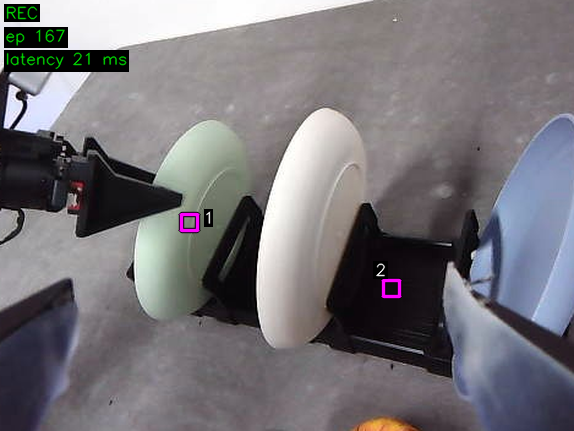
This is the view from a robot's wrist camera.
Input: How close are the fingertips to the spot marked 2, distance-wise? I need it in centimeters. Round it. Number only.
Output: 40
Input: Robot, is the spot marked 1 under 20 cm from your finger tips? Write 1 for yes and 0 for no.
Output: 0
